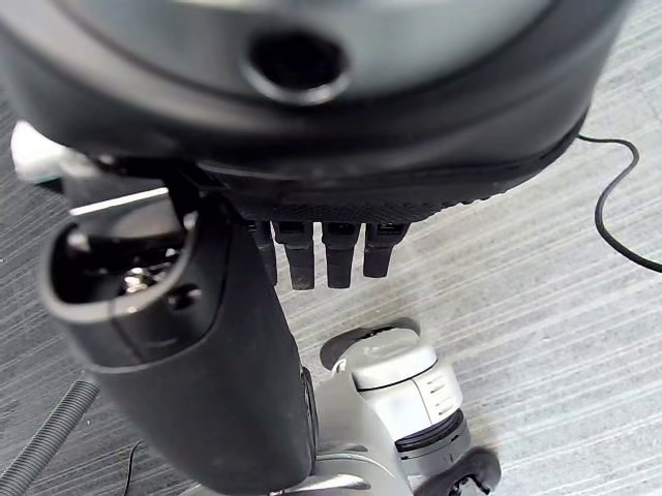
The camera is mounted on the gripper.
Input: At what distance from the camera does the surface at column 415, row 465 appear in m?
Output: 0.263
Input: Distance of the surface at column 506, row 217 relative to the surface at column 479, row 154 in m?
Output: 0.561
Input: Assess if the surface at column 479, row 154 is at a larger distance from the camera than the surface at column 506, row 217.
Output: No
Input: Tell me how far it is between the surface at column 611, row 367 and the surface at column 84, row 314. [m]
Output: 0.694
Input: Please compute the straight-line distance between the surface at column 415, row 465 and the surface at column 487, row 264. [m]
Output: 0.390
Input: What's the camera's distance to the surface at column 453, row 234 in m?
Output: 0.565
